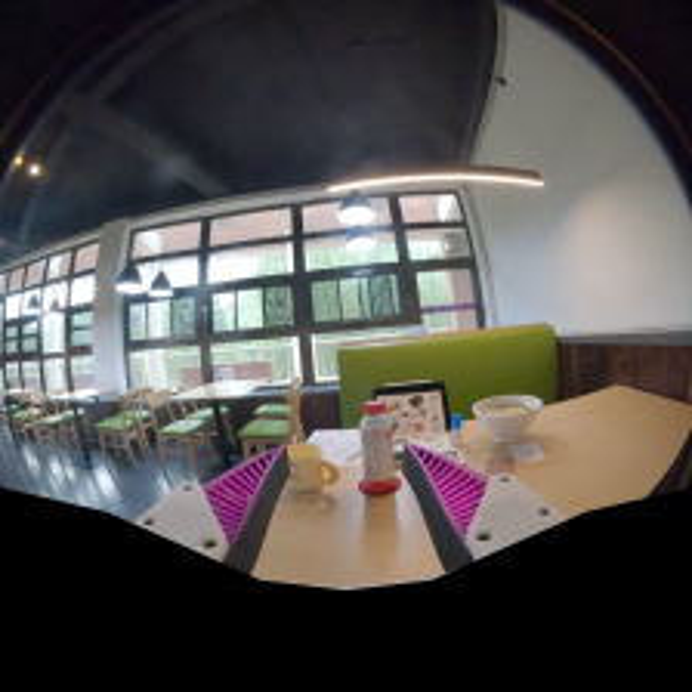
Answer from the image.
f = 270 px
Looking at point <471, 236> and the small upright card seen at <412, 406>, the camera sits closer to the small upright card seen at <412, 406>.
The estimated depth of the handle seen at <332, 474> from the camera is 1.6 feet.
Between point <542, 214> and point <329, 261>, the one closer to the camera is point <542, 214>.
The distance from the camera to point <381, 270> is 11.0 feet.
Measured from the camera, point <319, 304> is 11.1 feet away.
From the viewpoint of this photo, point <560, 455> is 1.3 feet away.
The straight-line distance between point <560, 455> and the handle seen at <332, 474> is 1.7 feet.
